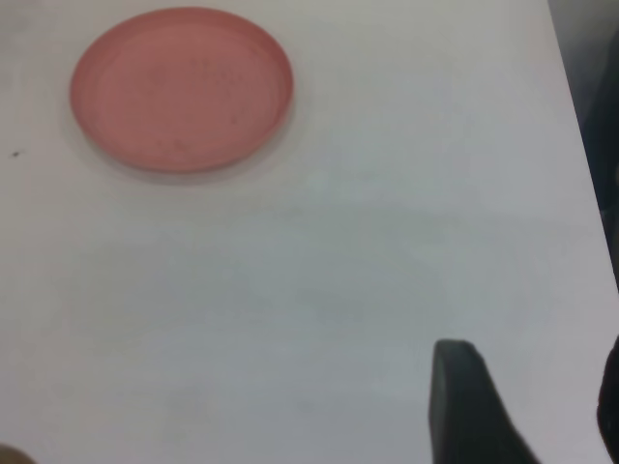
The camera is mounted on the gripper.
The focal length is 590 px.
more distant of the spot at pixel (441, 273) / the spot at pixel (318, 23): the spot at pixel (318, 23)
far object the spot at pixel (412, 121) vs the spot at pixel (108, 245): the spot at pixel (412, 121)
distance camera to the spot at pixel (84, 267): 47.0cm
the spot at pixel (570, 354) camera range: 44.9cm
